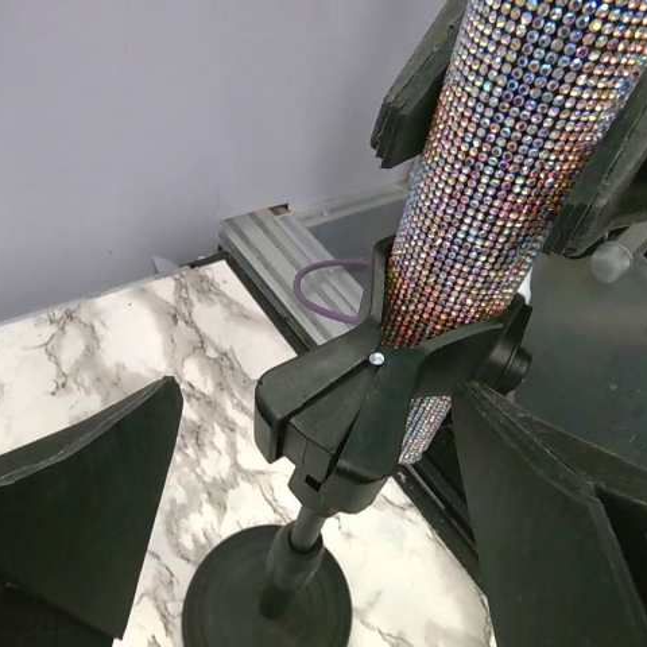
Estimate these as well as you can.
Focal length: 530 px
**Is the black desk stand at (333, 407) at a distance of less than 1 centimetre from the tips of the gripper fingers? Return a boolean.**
False

